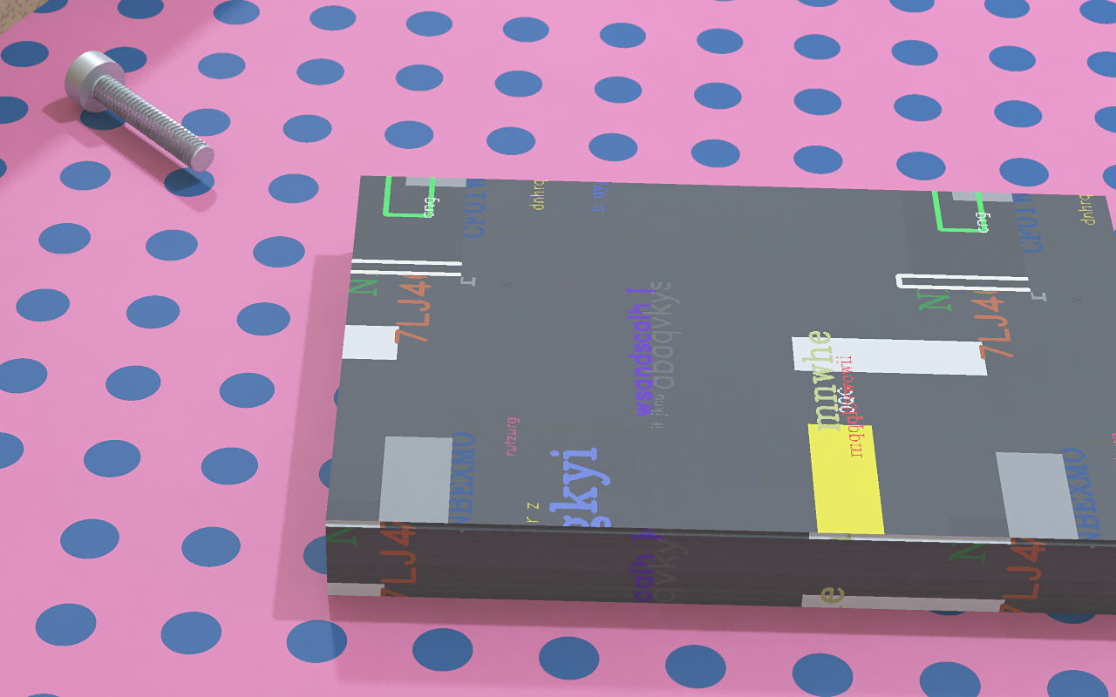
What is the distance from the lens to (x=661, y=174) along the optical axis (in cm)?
77.5

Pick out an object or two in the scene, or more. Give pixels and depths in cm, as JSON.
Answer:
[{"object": "book", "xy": [727, 396], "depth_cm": 67.1}]

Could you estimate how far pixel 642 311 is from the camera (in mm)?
694

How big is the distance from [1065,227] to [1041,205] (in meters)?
0.01

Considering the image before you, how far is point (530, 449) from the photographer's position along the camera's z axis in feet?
2.15

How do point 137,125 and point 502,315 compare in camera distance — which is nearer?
point 502,315

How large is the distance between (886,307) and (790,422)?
5.1 cm

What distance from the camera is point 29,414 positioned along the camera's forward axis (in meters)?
0.69

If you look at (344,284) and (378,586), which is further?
(344,284)

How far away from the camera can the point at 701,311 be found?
2.280 ft

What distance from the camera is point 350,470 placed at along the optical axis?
64.7cm

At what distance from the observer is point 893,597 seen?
2.121 feet

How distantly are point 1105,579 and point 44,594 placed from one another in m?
0.24

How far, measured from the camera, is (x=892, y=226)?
72.4 centimetres

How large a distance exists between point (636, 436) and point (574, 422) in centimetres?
1.5

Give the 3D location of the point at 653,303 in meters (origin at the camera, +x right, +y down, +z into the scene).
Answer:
(0.023, -0.011, 0.697)

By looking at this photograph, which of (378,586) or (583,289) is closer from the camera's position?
(378,586)

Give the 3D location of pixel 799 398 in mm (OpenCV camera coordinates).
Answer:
(56, 12, 671)
